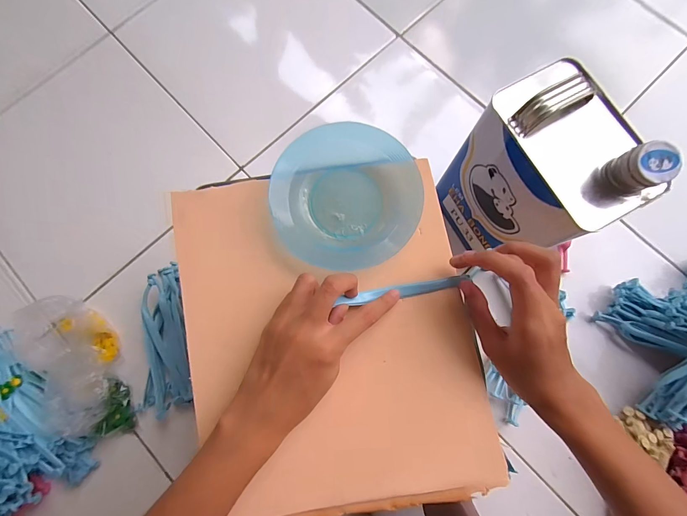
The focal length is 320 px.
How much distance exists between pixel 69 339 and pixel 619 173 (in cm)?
69.1

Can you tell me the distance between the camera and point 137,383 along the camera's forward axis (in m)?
0.507

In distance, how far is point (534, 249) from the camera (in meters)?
0.232

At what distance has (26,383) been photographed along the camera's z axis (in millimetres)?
464

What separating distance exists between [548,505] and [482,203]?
439 mm

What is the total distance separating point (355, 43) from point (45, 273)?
108.8cm

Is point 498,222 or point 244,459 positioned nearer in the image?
point 244,459

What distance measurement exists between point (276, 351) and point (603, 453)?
24.3 cm

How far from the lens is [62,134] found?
787 mm

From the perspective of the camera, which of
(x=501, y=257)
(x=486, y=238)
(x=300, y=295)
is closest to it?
(x=501, y=257)

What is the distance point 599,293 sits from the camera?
525 millimetres

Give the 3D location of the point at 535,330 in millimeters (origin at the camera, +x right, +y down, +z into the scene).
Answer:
(128, 49, 214)

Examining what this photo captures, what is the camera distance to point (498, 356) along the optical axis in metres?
0.241

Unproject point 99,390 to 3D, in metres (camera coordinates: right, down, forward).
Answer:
(-0.339, 0.184, 0.446)

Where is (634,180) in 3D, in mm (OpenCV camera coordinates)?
(256, -68, 281)

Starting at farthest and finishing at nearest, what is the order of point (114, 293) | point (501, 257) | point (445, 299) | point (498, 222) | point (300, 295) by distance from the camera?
point (114, 293), point (498, 222), point (445, 299), point (300, 295), point (501, 257)

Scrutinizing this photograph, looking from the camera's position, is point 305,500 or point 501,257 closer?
point 501,257

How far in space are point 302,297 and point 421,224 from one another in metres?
0.128

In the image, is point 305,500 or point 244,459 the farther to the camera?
point 305,500

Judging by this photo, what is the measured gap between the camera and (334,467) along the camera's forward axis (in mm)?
256

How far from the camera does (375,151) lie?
287mm

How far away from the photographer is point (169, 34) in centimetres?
91.6

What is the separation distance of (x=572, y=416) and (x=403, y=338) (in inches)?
5.11
